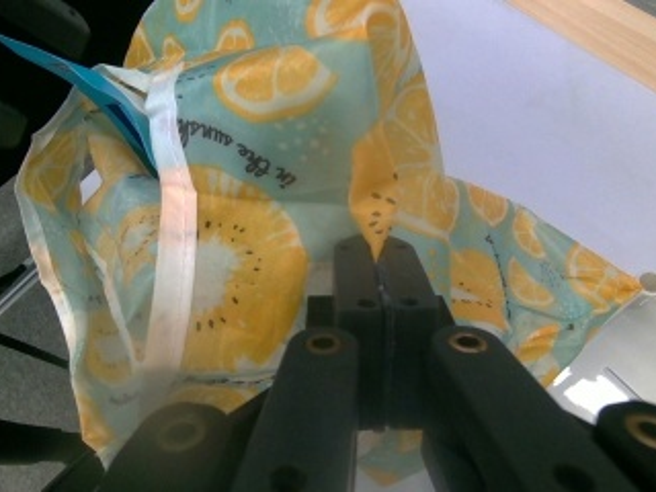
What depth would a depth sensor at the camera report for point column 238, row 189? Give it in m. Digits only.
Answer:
0.115
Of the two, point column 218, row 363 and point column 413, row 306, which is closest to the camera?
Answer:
point column 413, row 306
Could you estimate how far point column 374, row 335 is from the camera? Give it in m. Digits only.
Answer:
0.082
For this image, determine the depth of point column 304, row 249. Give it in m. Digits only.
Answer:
0.119
